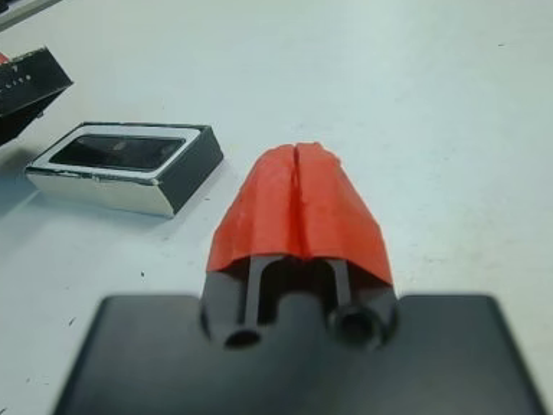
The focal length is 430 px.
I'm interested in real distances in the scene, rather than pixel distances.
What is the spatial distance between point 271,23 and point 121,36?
0.715 feet

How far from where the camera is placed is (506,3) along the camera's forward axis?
29.4cm

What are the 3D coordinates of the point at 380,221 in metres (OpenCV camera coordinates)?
(0.041, 0.005, 0.168)

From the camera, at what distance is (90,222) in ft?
0.76

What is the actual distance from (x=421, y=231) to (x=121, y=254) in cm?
13.3

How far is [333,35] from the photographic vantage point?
0.33m

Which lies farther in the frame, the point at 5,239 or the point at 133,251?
the point at 5,239

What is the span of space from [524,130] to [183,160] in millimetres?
159

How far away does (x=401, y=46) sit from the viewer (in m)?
0.29

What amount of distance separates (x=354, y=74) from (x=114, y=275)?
18.6 centimetres

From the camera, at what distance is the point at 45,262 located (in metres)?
0.21

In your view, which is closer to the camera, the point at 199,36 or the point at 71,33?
the point at 199,36

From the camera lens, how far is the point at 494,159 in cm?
17.5

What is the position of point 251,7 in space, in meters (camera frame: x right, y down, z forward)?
(-0.027, -0.213, 0.453)

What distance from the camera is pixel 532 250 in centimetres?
13.6

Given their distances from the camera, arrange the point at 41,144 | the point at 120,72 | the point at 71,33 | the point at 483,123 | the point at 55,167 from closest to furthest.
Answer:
the point at 483,123 → the point at 55,167 → the point at 41,144 → the point at 120,72 → the point at 71,33

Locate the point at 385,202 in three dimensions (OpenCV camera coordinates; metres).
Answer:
(0.045, -0.002, 0.174)

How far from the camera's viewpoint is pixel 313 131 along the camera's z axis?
23.4 cm

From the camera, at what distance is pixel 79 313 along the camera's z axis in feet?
0.59

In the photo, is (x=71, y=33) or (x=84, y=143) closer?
(x=84, y=143)

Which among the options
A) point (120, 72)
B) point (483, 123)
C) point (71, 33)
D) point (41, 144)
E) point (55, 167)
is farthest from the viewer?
point (71, 33)

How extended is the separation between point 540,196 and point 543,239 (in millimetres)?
22

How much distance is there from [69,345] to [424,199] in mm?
148
